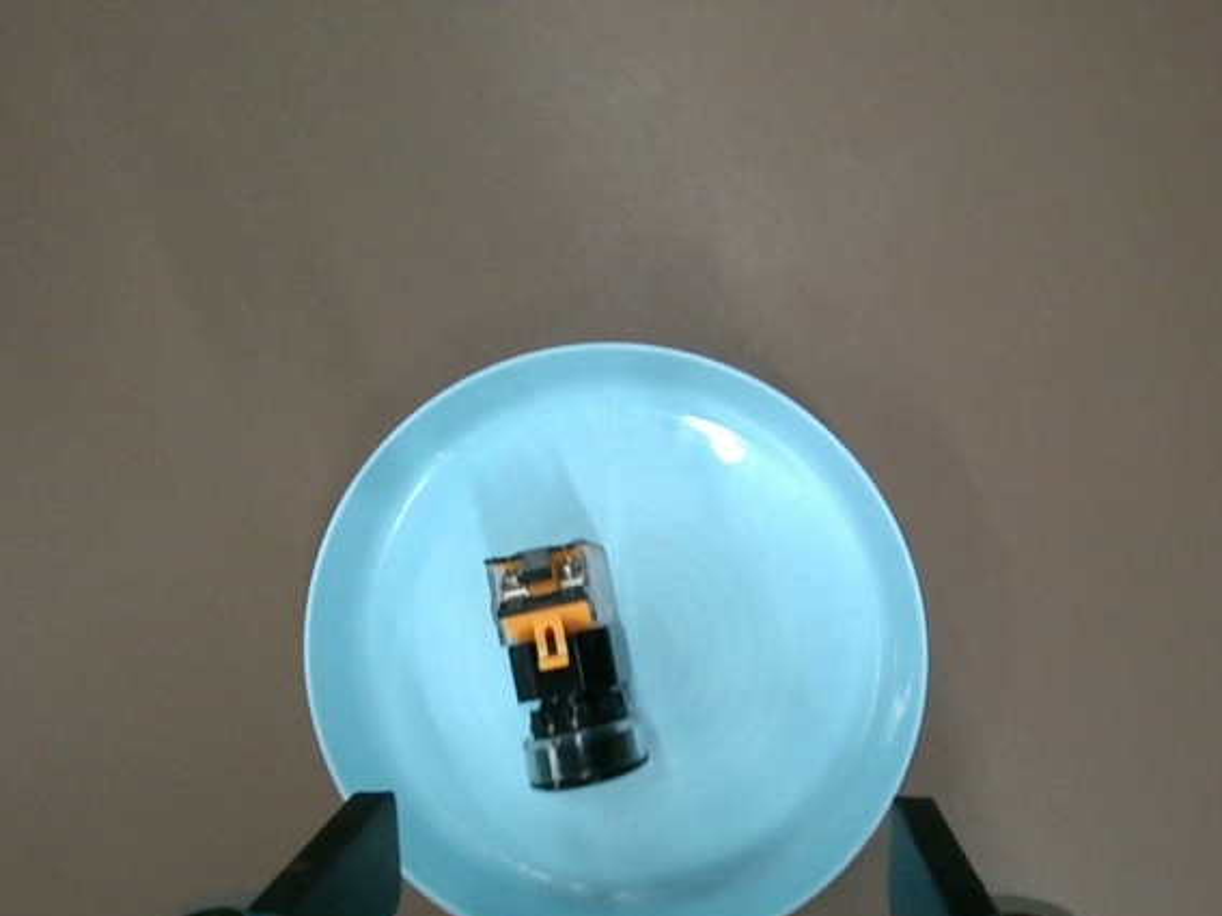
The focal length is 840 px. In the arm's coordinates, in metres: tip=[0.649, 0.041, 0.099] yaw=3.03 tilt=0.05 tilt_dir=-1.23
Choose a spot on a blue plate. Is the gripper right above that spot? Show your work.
Blue plate: at (764, 572)
Going straight down, the gripper lands at: (671, 712)
Gap right in the image: about 0.029 m
Gap up in the image: about 0.044 m
Image right, in the arm's axes = (cos(yaw), sin(yaw)) = (cos(3.03), sin(3.03)) = (-0.994, 0.111)
Image up, in the arm's axes = (-sin(yaw), cos(yaw)) = (-0.111, -0.994)
Move = gap right * image right + gap up * image up = 0.029 * (-0.994, 0.111) + 0.044 * (-0.111, -0.994) = (-0.034, -0.041) m
Goal = tip + move = (0.649, 0.041) + (-0.034, -0.041) = (0.615, 0.000) m
Length of the move = sqrt((-0.034)^2 + (-0.041)^2) = 0.053 m
Lined up (within 0.02 m)? 0.053 >= 0.02, so no
